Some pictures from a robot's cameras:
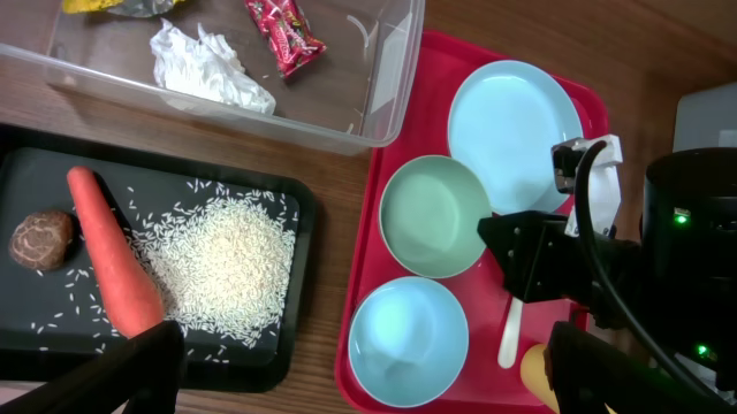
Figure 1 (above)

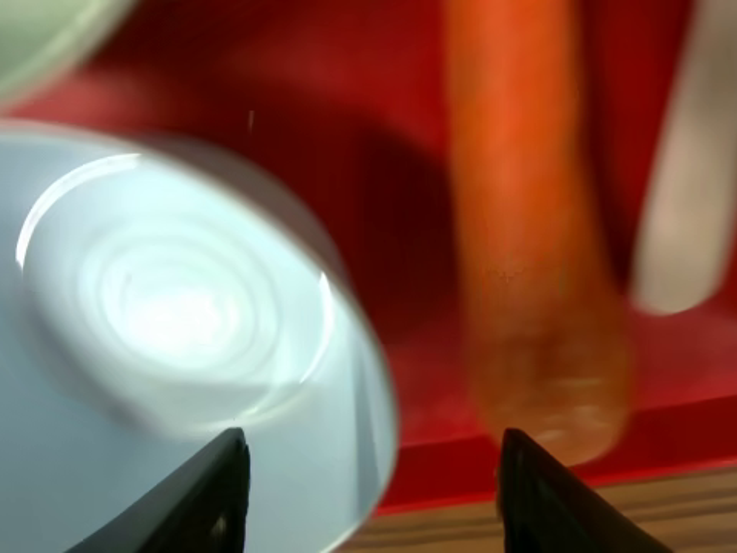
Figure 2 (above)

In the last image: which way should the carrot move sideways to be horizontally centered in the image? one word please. Left
